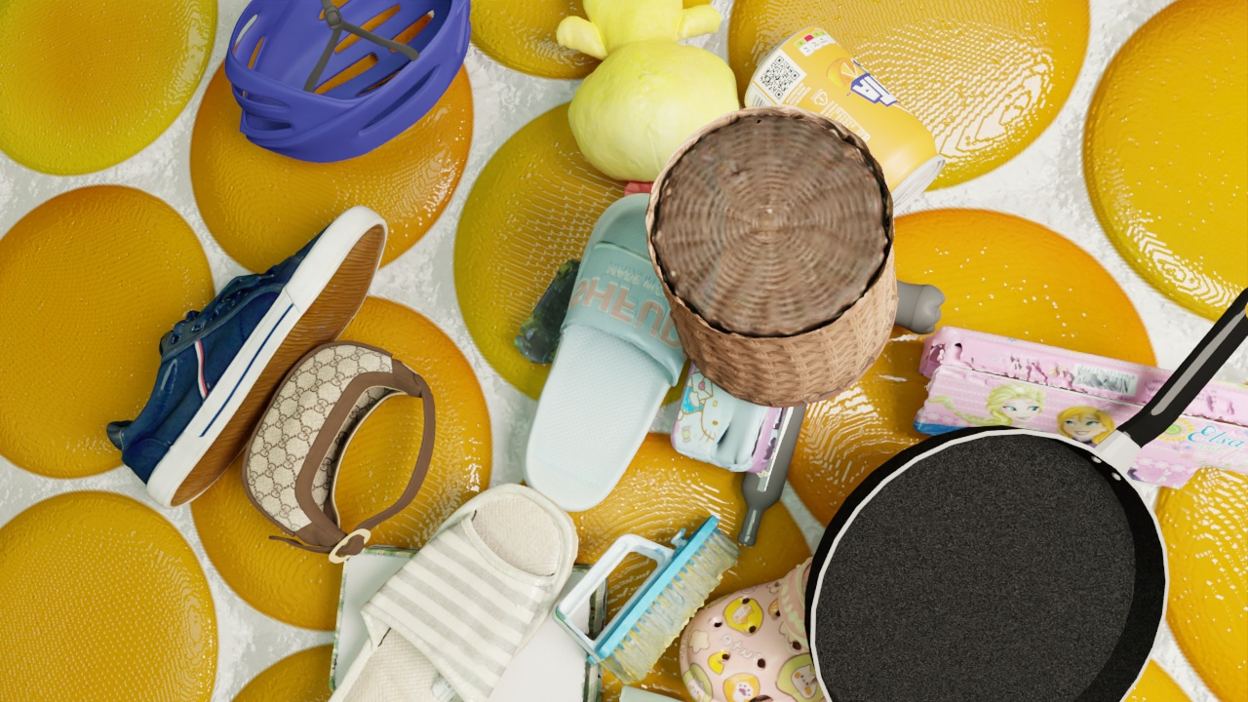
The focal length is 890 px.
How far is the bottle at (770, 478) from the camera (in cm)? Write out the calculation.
Edge pixels: (789, 407), (742, 545)
Physical span across the line of sight ~ 10.8 cm
Span in the image = sqrt((789 - 742)**2 + (545 - 407)**2) = 146 px
Depth = focal length * physical span / span in the image = 890 * 10.8 / 146 = 65.8 cm
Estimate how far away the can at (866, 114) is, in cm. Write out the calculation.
Edge pixels: (766, 55), (935, 178)
Physical span across the line of sight ~ 15.4 cm
Span in the image = sqrt((935 - 766)**2 + (178 - 55)**2) = 209 px
Depth = focal length * physical span / span in the image = 890 * 15.4 / 209 = 65.6 cm
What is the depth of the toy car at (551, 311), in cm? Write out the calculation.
Edge pixels: (567, 260), (533, 362)
Physical span across the line of sight ~ 8.6 cm
Span in the image = sqrt((567 - 533)**2 + (362 - 260)**2) = 108 px
Depth = focal length * physical span / span in the image = 890 * 8.6 / 108 = 70.9 cm
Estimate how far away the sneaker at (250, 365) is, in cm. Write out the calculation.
Edge pixels: (363, 206), (137, 475)
Physical span across the line of sight ~ 28.6 cm
Span in the image = sqrt((363 - 137)**2 + (475 - 206)**2) = 351 px
Depth = focal length * physical span / span in the image = 890 * 28.6 / 351 = 72.5 cm
